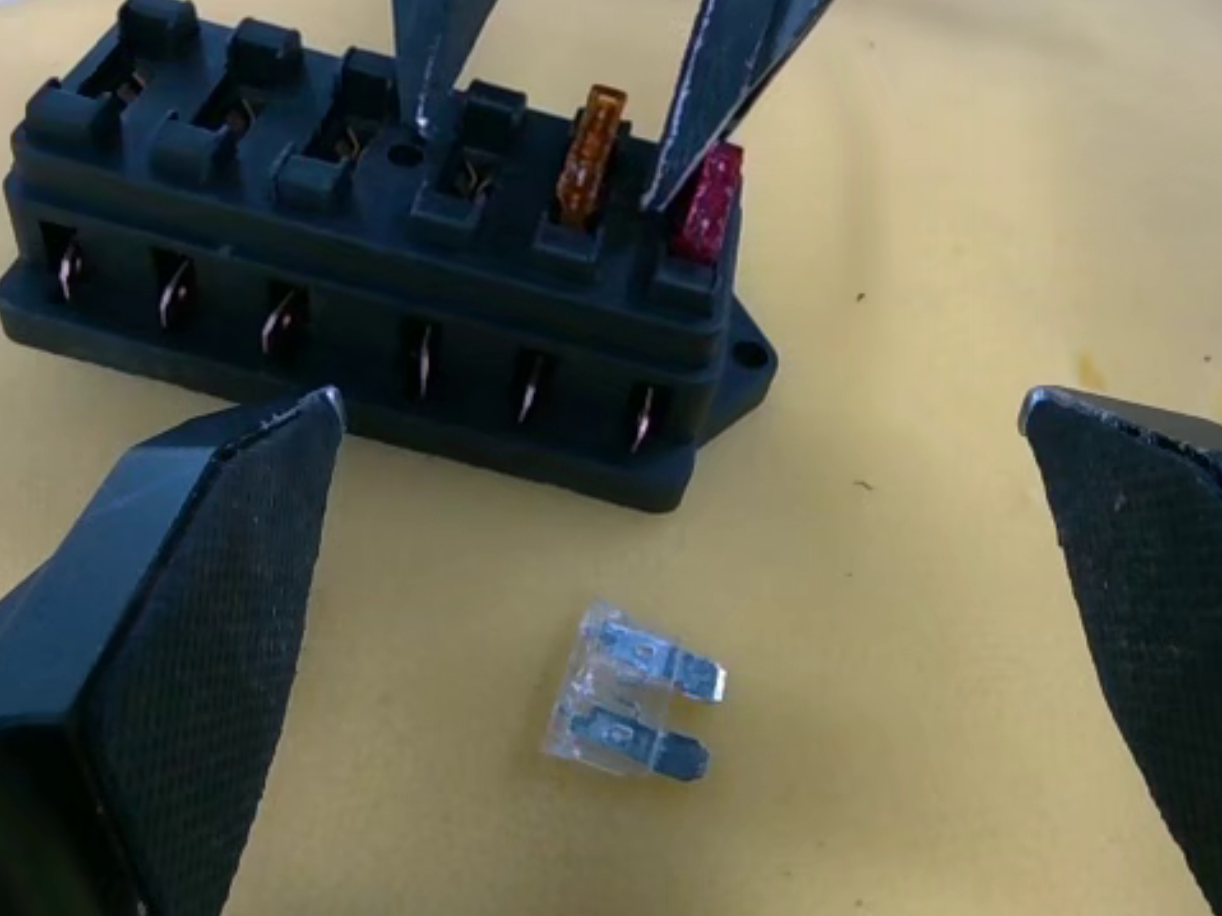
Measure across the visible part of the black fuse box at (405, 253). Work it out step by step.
Real size ~ 11.0 cm
Endpoints: (12, 147), (773, 353)
Size in pixels = sqrt((773 - 12)**2 + (353 - 147)**2) = 788 px
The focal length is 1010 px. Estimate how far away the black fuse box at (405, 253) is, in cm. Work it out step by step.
Distance = focal length * real size / size in pixels = 1010 * 11.0 / 788 = 14.1 cm
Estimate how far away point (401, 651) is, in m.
0.127
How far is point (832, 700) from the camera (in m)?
0.128
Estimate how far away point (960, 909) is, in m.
0.114
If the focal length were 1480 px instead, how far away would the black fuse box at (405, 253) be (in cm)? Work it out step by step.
Distance = focal length * real size / size in pixels = 1480 * 11.0 / 788 = 20.7 cm
